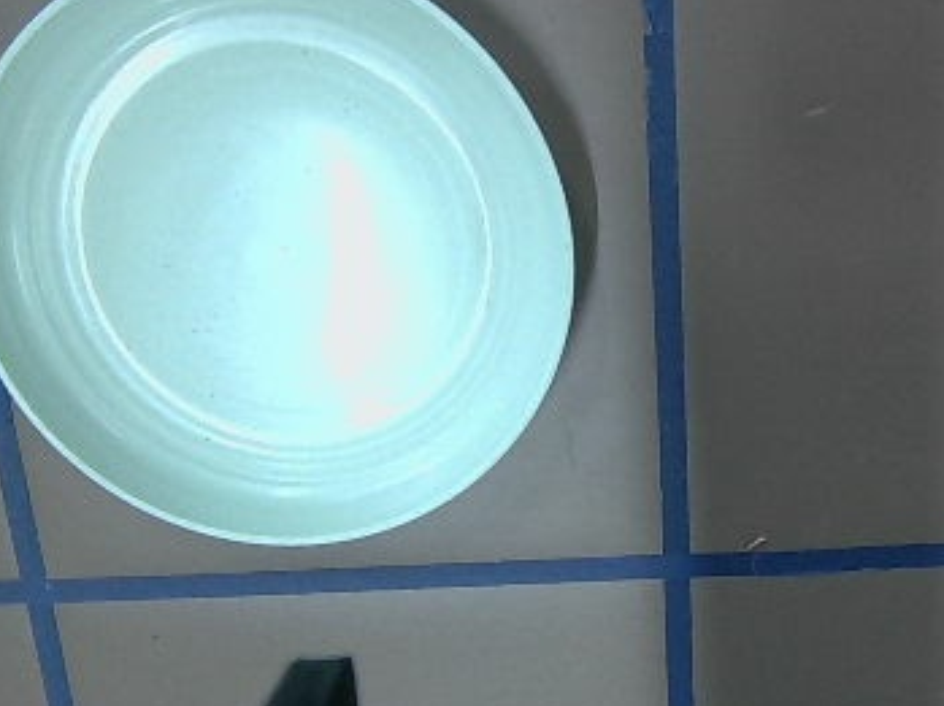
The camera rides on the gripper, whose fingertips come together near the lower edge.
Left of the end effector or right of it, where's the plate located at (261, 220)?
Left.
What distance along the pointing axis separates the jaws from the plate? Roughly is fine. Say it as you would aloud.
Twenty-seven centimetres.
